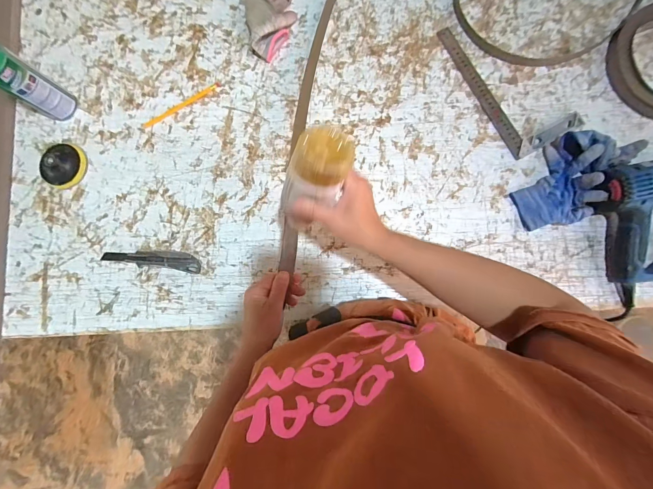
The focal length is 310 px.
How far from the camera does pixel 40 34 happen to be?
2.133ft

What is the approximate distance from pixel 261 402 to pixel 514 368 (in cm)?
20.3

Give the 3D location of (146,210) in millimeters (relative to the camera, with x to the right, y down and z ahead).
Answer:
(-335, -64, 584)

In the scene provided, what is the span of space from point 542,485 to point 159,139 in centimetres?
70.0

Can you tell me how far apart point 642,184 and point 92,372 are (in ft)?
5.642

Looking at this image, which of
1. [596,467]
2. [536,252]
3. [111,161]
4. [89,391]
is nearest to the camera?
[596,467]

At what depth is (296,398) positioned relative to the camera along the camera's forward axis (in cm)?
26.3

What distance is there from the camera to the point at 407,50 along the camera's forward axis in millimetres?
608

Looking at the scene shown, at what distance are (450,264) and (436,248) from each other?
0.99 inches

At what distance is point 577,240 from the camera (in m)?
0.535

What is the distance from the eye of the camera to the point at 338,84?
607 millimetres

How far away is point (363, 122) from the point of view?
1.948 feet

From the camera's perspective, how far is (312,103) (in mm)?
603

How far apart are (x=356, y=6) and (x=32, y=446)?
6.113 ft

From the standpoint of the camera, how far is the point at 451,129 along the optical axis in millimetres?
581

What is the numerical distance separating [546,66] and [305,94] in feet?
1.479

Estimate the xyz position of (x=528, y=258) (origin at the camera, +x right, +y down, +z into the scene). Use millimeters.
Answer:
(350, 24, 544)

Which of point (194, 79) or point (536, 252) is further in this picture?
point (194, 79)

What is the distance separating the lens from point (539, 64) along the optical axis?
1.918ft

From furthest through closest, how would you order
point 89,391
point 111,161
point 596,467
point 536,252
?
point 89,391 > point 111,161 > point 536,252 > point 596,467

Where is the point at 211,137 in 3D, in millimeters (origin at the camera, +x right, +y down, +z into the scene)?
(-220, -206, 601)

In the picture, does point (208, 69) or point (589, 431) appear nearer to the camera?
point (589, 431)

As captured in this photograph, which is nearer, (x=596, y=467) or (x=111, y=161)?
(x=596, y=467)
